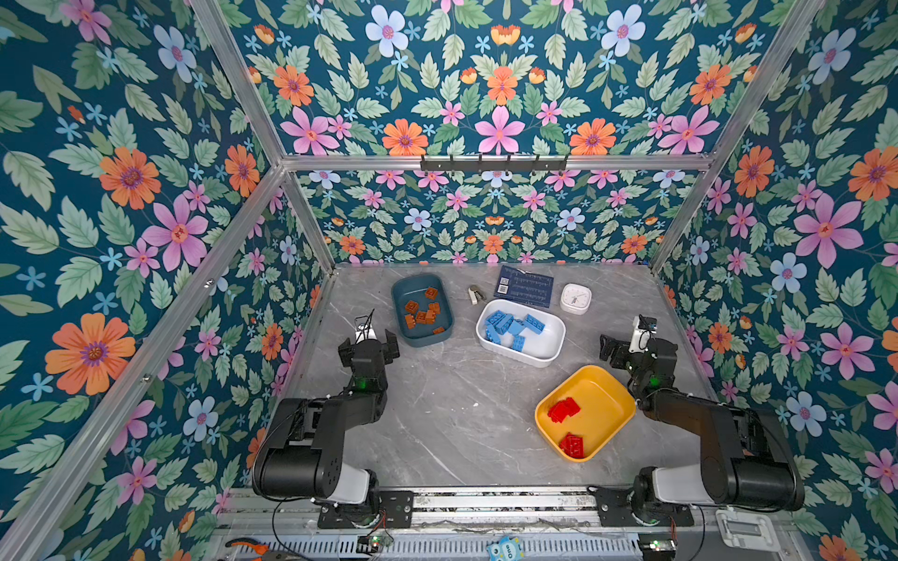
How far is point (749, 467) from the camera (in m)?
0.442
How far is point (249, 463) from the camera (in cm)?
84.2
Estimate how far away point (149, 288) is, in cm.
59.8
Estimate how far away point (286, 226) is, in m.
1.019
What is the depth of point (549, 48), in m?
0.750
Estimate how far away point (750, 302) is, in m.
0.852
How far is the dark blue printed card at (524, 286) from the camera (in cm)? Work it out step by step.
Opposite edges: (497, 280), (552, 292)
Actual span ≈ 18.8 cm
Span in pixels = √((552 − 497)² + (292 − 280)²) = 56 px
Focal length ≈ 340 px
Distance from the camera = focal length × actual span ÷ span in pixels = 340 × 18.8 ÷ 56 = 114.1 cm
